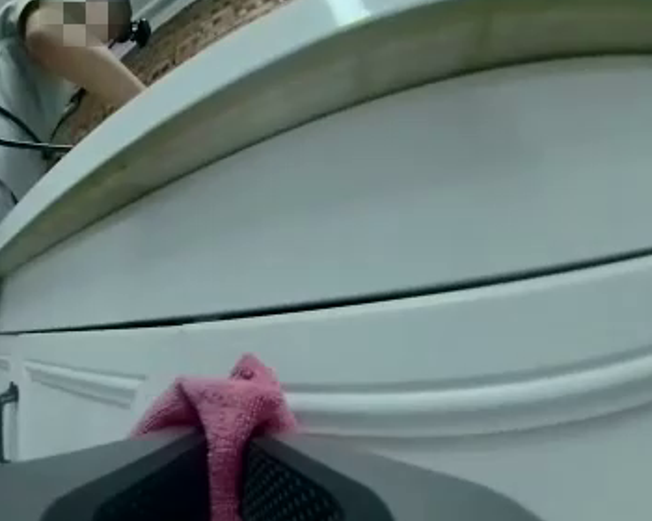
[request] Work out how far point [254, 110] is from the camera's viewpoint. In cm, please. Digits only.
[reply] 13
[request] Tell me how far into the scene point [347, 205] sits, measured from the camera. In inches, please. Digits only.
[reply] 5
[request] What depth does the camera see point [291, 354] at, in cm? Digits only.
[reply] 11
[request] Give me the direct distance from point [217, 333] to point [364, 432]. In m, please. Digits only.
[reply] 0.08
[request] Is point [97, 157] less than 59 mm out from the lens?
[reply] No
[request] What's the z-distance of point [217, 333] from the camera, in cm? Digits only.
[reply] 12
